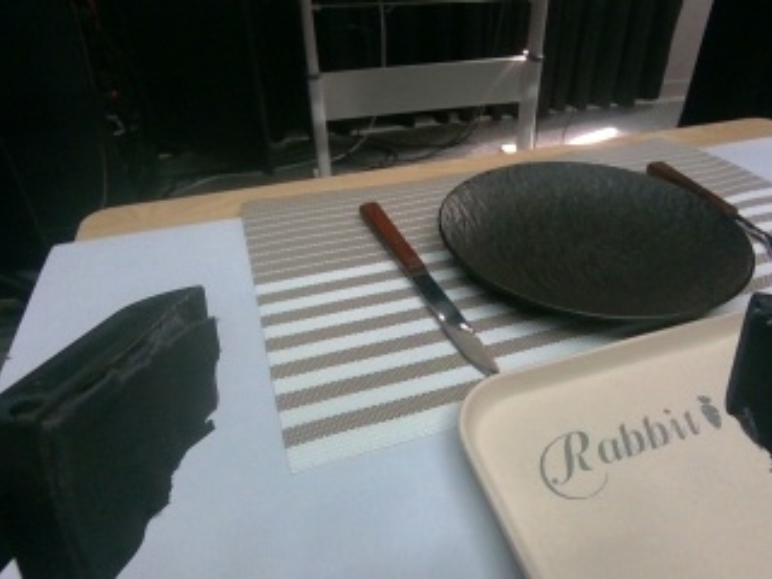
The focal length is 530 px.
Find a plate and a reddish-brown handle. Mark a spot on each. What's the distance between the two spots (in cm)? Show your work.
Plate: pixel (582, 237), depth ≈ 37.7 cm
Reddish-brown handle: pixel (375, 215), depth ≈ 40.1 cm
Difference in the image plane ≈ 15.3 cm
Depth difference = 40.1 − 37.7 = 2.4 cm
Total distance = √(difference in the image plane² + depth difference²) = √(15.3² + 2.4²) = 15.5 cm
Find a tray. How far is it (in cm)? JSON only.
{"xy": [633, 488], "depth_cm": 22.2}
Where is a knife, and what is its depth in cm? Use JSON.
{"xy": [459, 331], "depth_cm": 30.4}
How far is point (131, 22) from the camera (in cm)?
162.7
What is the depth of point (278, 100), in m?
2.189
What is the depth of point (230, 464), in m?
0.234
